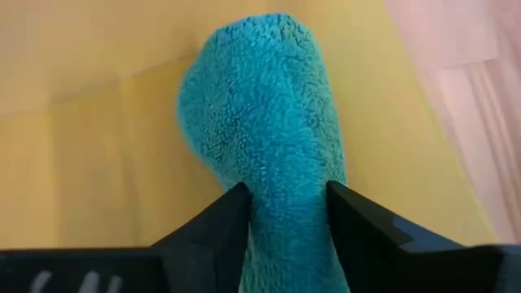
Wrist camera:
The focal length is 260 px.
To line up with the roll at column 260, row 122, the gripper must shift left.
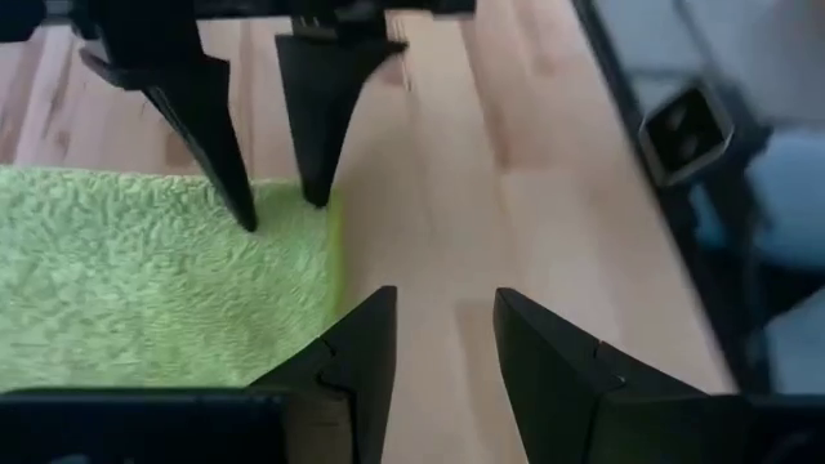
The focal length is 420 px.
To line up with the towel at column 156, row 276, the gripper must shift left.
